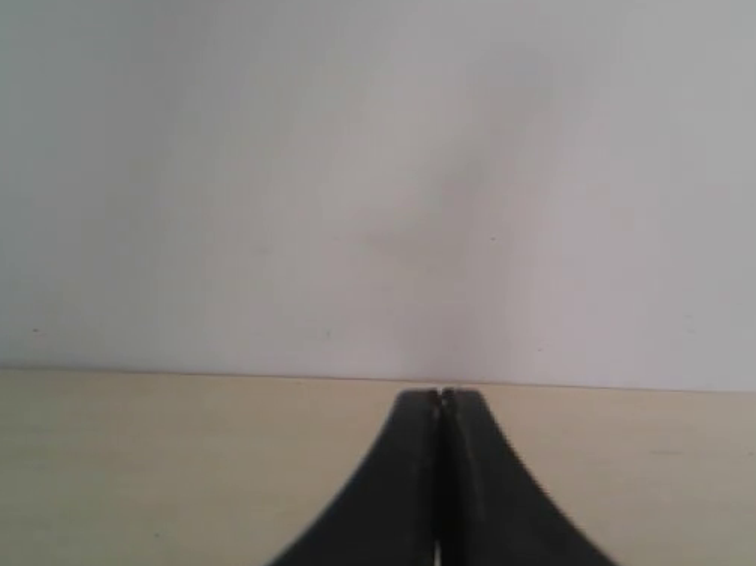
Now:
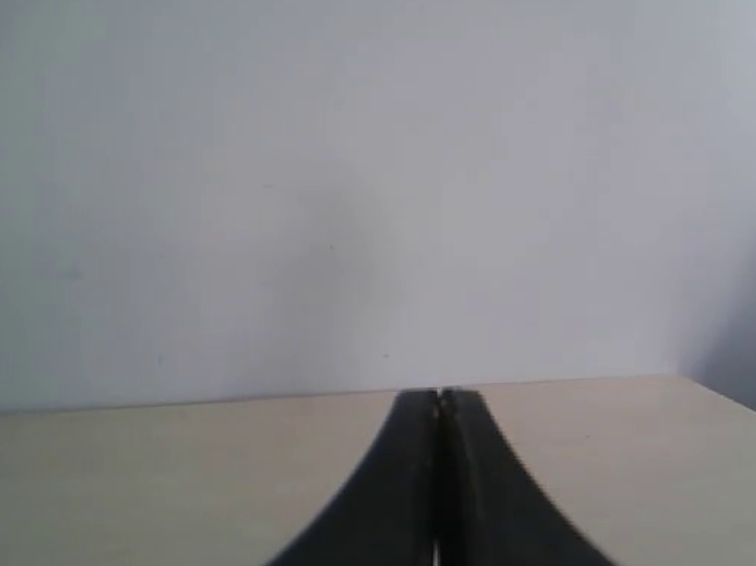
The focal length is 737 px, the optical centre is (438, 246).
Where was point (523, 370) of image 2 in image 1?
[680, 377]
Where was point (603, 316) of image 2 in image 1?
out of view
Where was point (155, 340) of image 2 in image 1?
[324, 314]
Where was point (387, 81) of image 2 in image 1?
[560, 71]
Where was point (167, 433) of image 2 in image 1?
[331, 404]
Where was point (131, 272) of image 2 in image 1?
[307, 249]
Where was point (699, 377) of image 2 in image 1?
out of view
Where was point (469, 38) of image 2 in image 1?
[649, 27]
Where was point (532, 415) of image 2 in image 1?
[690, 425]
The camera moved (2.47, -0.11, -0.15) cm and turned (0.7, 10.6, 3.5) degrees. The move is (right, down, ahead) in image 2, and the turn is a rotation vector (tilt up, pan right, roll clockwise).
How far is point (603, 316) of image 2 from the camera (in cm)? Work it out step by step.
Same point in image 1: out of view, so can't triangulate
Depth by eye ≈ 102.1 cm
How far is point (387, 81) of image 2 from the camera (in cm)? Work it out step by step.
Same point in image 1: (560, 71)
Lens distortion: small
Without the rotation = (560, 71) rotated by (-0.7, -10.6, -3.5) degrees = (412, 80)
Parallax in x = 412 − 387 = 25 px
Pixels from centre = 412 − 438 = -26 px
Depth = (focal length × move right − pixels from centre × move ahead) / parallax = (737 × 2.47 − (-26) × (-0.15)) / 25 = (1820.39 − 3.9) / 25 = 1816.49 / 25 = 72.7 cm
